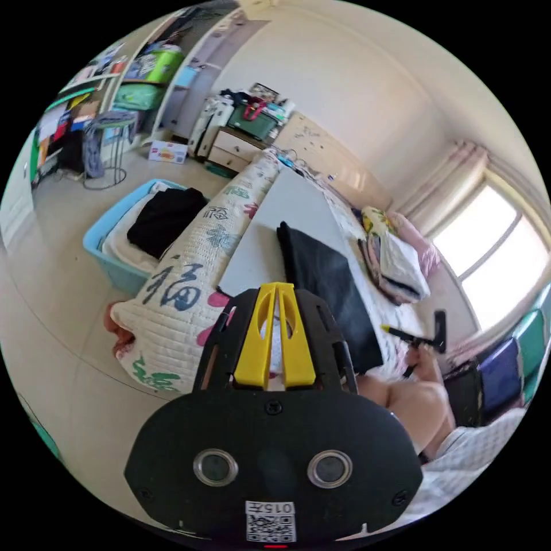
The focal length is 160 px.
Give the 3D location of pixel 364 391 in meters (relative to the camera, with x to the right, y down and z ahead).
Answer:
(0.193, 0.248, 0.279)

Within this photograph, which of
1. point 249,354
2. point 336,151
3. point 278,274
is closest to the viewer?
point 249,354

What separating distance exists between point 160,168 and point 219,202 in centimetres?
125.4

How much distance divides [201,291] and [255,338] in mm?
154

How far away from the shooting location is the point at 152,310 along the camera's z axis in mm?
158

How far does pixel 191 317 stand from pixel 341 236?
72.7 centimetres

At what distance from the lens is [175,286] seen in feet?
0.61

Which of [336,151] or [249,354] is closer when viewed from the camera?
[249,354]

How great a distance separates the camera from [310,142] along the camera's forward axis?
1.43 m

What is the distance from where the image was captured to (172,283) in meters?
0.19

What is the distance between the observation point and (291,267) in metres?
0.31

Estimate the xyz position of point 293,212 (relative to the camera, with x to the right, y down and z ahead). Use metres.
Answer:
(0.053, -0.241, 0.539)

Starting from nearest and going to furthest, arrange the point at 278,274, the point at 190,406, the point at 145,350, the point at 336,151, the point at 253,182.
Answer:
the point at 190,406 < the point at 145,350 < the point at 278,274 < the point at 253,182 < the point at 336,151

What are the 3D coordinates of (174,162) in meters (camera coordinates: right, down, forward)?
(-0.952, -1.090, 1.048)

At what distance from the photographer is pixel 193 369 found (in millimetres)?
162

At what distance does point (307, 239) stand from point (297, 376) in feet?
1.18

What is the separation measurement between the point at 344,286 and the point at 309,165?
1.67 m

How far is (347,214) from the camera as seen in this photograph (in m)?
1.37

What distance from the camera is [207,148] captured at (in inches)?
46.35

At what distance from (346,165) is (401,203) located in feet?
3.00

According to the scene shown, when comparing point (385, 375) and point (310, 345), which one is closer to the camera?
point (310, 345)

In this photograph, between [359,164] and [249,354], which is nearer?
[249,354]

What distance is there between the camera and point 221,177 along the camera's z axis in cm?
134.5
